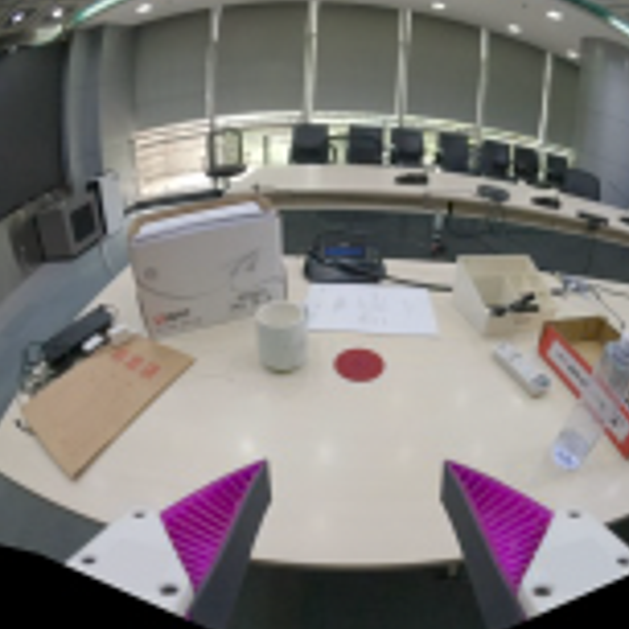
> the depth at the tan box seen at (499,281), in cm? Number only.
76.3
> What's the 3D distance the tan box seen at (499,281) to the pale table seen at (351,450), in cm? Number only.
54.6
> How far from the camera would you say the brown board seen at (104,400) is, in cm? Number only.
55.6
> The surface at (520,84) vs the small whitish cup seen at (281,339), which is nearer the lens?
small whitish cup seen at (281,339)
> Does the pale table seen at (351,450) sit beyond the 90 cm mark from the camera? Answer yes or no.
no
